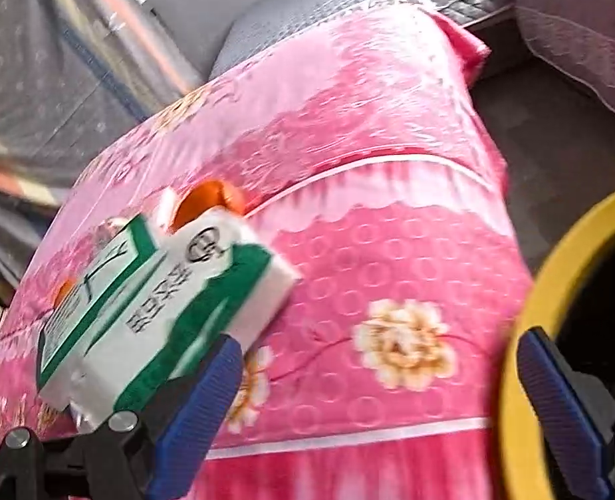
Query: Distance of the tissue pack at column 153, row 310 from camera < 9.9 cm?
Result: no
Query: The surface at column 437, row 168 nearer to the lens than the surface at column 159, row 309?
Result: no
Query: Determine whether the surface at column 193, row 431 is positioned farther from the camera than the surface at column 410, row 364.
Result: no
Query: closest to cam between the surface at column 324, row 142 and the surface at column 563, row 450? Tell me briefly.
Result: I'd say the surface at column 563, row 450.
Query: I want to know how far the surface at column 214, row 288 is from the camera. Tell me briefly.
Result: Approximately 20.1 cm.
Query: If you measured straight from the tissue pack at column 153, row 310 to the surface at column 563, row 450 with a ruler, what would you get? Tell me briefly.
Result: Roughly 19.5 cm in a straight line.
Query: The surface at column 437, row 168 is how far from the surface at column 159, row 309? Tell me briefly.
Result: Just about 19.7 cm.
